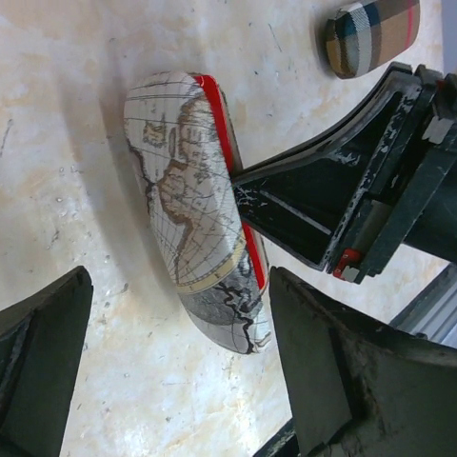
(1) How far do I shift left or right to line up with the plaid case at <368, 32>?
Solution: Probably 16.0 cm right.
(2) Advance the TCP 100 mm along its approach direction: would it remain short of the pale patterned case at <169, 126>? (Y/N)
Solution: N.
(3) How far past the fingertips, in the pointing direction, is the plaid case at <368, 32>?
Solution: About 25.2 cm, forward only.
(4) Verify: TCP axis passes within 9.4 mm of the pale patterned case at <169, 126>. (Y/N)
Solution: N.
